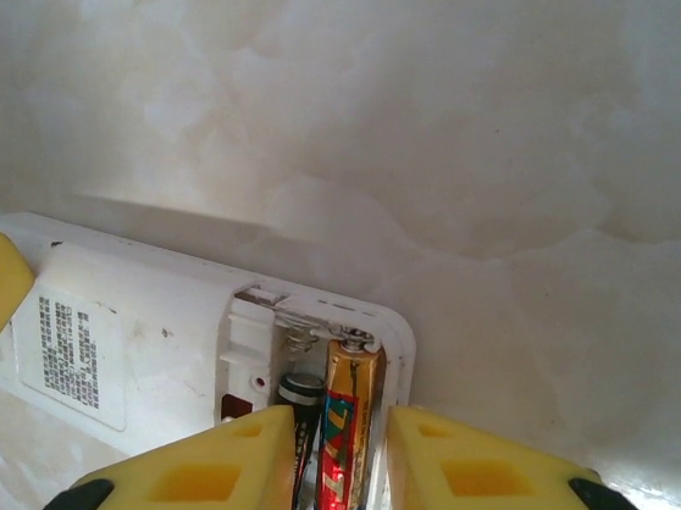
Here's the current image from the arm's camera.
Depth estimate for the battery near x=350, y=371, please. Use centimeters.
The camera is separated from the battery near x=350, y=371 by 8.9 centimeters.
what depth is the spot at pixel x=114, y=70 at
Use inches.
In camera coordinates, the spot at pixel x=114, y=70 has a depth of 4.7 inches.
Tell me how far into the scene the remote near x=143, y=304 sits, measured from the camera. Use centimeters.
The distance between the lens and the remote near x=143, y=304 is 10.7 centimeters.
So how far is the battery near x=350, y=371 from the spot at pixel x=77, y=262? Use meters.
Taking depth into account, the battery near x=350, y=371 and the spot at pixel x=77, y=262 are 0.072 meters apart.
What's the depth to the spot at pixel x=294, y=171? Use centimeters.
From where the picture was taken, the spot at pixel x=294, y=171 is about 10.3 centimeters away.
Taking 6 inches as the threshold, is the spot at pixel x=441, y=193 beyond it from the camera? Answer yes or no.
no
